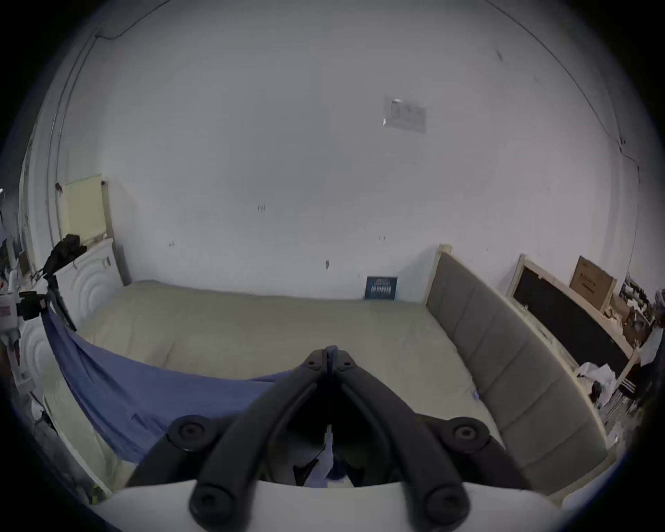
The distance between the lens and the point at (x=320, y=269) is 1.034 m.
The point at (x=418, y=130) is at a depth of 0.749 m.
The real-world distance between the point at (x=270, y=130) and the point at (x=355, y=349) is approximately 1.029 m.
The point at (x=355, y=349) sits 0.724 m from the camera.
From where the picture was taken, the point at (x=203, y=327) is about 0.747 m away.
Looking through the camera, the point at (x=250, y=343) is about 0.709 m away.
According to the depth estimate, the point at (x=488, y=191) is 0.864 m from the camera.
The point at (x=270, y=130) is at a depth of 0.741 m.
